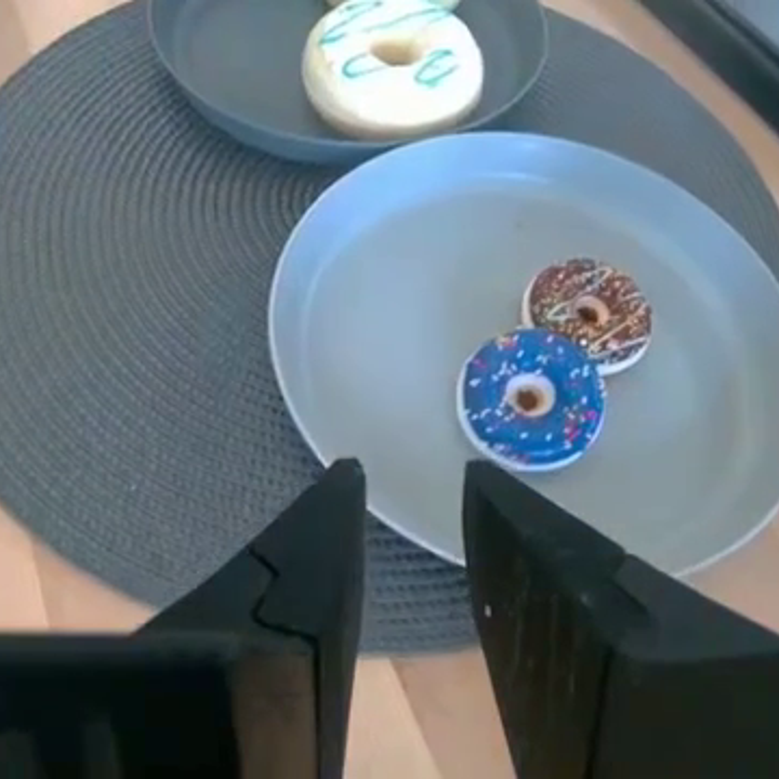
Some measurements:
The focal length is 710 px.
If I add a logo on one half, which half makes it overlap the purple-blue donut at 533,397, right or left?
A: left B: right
B
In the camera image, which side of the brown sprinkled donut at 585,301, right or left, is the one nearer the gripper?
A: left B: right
A
